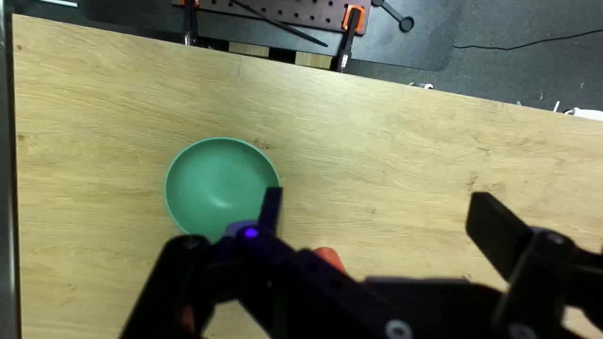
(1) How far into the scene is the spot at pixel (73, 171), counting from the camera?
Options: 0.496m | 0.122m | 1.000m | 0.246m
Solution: 0.496m
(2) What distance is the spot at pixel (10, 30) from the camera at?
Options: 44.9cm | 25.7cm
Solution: 44.9cm
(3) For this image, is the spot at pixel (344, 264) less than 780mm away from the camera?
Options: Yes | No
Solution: Yes
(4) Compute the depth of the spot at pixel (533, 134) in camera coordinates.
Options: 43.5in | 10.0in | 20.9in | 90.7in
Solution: 20.9in
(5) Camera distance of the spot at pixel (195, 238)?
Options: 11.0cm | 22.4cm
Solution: 11.0cm
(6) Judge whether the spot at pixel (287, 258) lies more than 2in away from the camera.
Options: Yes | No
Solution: Yes
